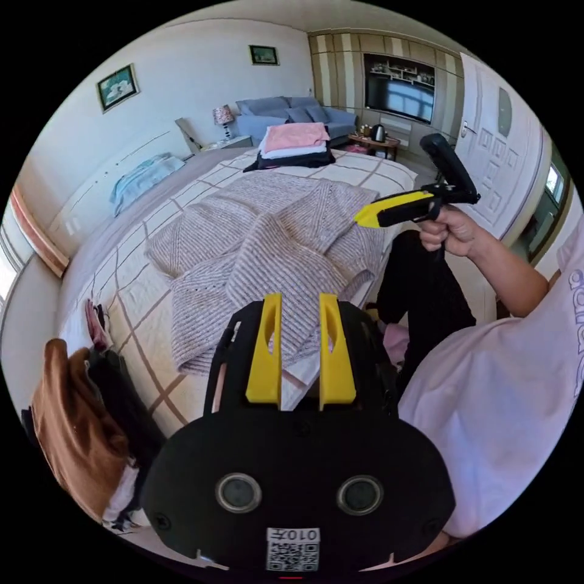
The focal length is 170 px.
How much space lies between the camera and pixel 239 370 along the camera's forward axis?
7.1cm

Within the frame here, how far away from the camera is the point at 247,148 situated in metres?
1.026

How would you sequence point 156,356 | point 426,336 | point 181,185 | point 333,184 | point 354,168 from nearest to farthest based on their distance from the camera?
point 156,356 → point 426,336 → point 333,184 → point 354,168 → point 181,185

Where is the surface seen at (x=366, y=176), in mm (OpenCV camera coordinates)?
(296, -500, 557)

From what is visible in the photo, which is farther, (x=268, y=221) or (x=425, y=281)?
(x=425, y=281)

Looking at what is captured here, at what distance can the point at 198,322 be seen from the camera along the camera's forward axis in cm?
27.9

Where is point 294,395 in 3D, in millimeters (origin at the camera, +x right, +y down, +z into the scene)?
(0, 185, 294)

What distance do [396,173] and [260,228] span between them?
76.5 cm

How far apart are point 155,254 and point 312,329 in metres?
0.558

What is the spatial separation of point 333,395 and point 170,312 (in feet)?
1.340

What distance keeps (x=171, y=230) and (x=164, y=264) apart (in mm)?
173

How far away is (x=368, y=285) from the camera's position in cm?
40.3

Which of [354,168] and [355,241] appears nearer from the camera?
[355,241]

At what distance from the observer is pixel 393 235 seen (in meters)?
0.474

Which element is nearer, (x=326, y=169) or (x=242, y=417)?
(x=242, y=417)

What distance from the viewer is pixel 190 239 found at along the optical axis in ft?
1.464

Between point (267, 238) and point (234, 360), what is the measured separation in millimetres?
252

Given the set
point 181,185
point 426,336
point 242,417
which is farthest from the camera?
point 181,185

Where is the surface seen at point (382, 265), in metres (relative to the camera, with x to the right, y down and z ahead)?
(0.255, -0.094, 0.448)

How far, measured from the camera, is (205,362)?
0.837ft

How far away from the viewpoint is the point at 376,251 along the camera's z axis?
398mm

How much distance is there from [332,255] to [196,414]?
0.416m

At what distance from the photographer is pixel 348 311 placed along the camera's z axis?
0.329ft
